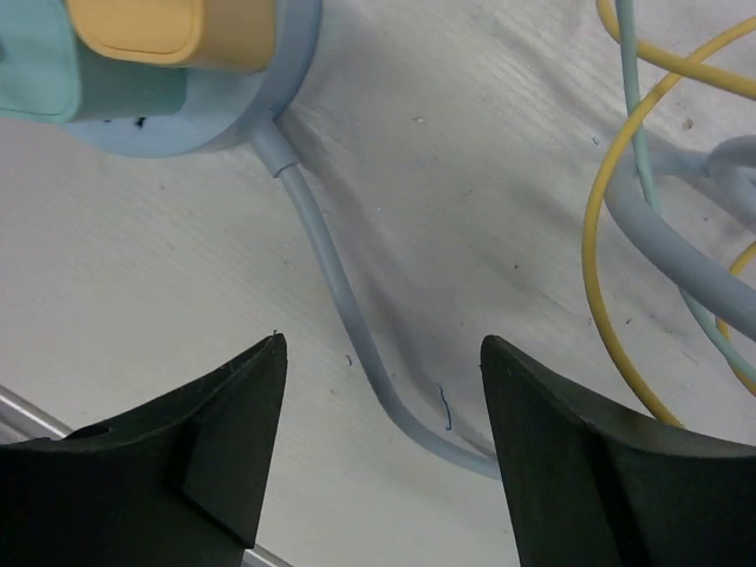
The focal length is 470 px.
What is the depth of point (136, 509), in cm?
6.2
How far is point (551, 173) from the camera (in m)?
0.153
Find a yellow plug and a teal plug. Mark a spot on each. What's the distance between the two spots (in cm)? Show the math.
Yellow plug: pixel (219, 34), depth ≈ 9.4 cm
Teal plug: pixel (56, 82), depth ≈ 9.4 cm
Difference in the image plane ≈ 3.5 cm
Depth difference = 9.4 − 9.4 = 0.0 cm
Distance = √(difference in the image plane² + depth difference²) = √(3.5² + 0.0²) = 3.5 cm
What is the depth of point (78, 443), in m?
0.064
